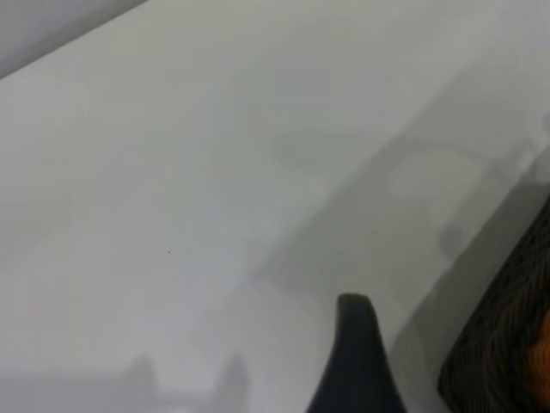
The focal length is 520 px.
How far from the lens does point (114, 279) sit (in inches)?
13.12

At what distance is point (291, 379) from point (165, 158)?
0.173 m

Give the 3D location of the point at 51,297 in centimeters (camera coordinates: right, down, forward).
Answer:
(-13.8, 5.1, 32.0)

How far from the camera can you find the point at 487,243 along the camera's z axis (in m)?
0.425

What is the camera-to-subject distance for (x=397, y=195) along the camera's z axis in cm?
41.5

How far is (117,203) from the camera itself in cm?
34.9

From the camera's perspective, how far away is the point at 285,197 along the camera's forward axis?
386 mm

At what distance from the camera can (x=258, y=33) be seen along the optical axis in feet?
1.408

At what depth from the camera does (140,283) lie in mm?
337

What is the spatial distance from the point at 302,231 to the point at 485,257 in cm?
15.2

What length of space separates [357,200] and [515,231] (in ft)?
0.458

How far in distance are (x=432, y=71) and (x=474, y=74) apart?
0.144 ft

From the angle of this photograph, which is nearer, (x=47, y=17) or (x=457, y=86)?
(x=47, y=17)

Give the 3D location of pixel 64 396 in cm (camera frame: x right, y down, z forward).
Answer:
(-12.4, 10.5, 30.5)

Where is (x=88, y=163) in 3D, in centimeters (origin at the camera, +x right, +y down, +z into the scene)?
(-12.8, -3.3, 35.3)

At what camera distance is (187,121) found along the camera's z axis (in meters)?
0.384

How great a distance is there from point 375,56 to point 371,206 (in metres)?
0.140

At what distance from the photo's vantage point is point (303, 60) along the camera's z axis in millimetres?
433

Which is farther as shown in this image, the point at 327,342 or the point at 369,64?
the point at 369,64

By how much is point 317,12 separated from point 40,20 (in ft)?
0.717
